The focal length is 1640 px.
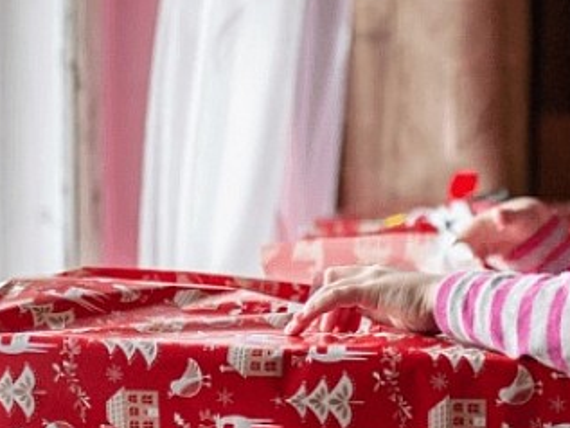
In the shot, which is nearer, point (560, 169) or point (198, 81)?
point (198, 81)

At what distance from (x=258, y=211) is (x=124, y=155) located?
0.19 metres

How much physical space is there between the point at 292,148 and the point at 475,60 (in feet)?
1.14

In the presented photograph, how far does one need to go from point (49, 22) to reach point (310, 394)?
3.44 feet

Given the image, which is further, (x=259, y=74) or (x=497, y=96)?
(x=497, y=96)

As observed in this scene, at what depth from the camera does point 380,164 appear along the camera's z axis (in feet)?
7.33

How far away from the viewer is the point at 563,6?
274cm

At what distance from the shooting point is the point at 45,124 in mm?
1881

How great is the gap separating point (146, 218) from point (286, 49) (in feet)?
0.82

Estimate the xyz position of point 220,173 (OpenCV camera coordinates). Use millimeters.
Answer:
(-72, -45, 1845)

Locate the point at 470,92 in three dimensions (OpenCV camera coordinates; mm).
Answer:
(247, -162, 2187)

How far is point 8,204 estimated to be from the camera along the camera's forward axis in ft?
6.21

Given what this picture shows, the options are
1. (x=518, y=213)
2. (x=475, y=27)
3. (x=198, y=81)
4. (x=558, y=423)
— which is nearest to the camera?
(x=558, y=423)

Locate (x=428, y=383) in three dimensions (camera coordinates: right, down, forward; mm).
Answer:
(79, 93, 897)

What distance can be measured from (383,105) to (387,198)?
129 mm

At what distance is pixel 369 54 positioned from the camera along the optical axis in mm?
2248

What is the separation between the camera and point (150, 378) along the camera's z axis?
0.94 m

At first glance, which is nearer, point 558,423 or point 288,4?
point 558,423

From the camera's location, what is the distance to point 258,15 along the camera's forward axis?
1863mm

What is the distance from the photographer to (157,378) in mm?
937

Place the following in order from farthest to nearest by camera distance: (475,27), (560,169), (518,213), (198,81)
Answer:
(560,169) > (475,27) > (198,81) > (518,213)

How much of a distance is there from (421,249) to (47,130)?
573 millimetres

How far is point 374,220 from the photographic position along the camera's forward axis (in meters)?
1.86
